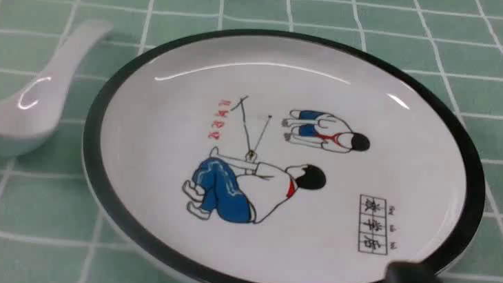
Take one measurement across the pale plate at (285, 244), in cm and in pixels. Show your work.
Actual size ~ 18.4 cm
Opposite edges: (85, 132), (481, 212)
Size in pixels = sqrt((481 - 85)**2 + (212 - 132)**2) = 404 px
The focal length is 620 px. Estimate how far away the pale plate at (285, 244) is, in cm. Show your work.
Distance from the camera = focal length * actual size / size in pixels = 620 * 18.4 / 404 = 28.2 cm
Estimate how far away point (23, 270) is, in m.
0.254
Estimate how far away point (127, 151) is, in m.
0.299
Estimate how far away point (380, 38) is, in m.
0.417
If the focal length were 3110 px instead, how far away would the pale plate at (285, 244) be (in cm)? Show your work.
Distance from the camera = focal length * actual size / size in pixels = 3110 * 18.4 / 404 = 141.6 cm
